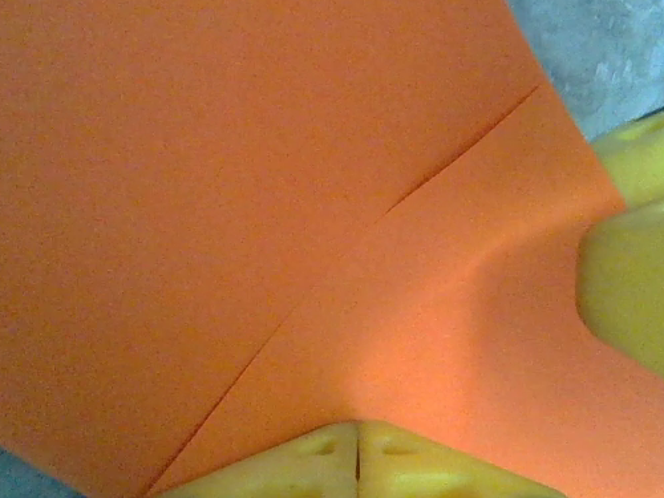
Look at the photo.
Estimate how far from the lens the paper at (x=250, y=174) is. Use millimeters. 73
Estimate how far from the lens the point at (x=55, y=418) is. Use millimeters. 64
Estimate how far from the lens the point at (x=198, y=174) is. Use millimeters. 69
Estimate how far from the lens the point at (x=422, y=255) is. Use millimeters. 93
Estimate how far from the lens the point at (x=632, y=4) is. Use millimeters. 118
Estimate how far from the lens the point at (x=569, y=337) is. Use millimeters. 107
